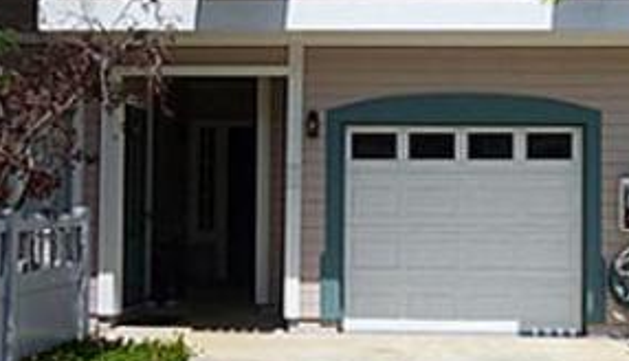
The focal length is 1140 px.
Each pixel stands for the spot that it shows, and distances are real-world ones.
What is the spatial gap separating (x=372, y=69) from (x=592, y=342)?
3.91m

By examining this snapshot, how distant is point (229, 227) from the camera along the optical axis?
17766 millimetres

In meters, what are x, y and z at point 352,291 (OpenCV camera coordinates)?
(0.45, 1.27, 13.05)

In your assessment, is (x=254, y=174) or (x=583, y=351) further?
(x=254, y=174)

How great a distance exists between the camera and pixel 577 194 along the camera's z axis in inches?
504

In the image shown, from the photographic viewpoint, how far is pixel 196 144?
1742 cm

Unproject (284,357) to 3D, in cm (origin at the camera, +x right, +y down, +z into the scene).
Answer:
(-29, 177, 1141)

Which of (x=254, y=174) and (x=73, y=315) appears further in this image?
(x=254, y=174)

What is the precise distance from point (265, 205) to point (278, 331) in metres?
2.41

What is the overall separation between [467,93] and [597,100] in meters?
1.46

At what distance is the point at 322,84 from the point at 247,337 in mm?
2983

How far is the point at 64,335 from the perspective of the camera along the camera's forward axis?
11094 millimetres

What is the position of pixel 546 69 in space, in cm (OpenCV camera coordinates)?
(263, -126, 1274)

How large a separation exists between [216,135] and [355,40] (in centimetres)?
540

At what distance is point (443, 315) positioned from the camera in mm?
12947

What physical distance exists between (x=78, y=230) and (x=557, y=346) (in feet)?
16.9

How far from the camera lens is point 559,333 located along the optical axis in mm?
12725

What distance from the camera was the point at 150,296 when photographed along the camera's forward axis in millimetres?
15230

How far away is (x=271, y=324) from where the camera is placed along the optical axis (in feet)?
44.7

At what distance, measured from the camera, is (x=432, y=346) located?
12.2m
